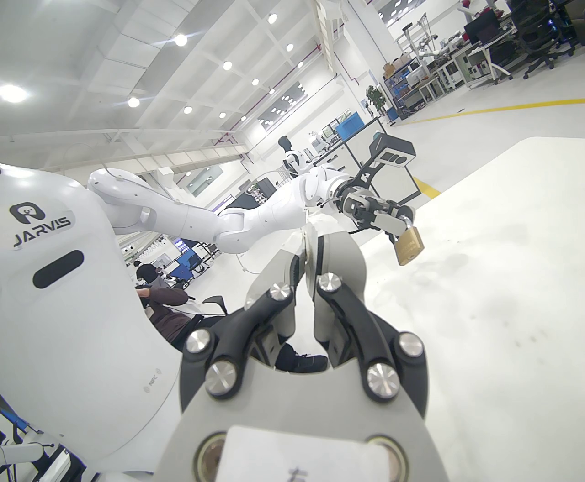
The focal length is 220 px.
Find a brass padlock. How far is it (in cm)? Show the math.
Pixel: (409, 245)
Edges: (394, 242), (419, 235)
Size in pixels = sqrt((419 - 394)^2 + (242 - 235)^2) = 26 px
Actual size ≈ 3.5 cm
Depth = focal length * actual size / size in pixels = 220 * 3.5 / 26 = 29.6 cm
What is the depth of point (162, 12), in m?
3.00
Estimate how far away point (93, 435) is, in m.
0.27
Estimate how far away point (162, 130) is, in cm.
495.5
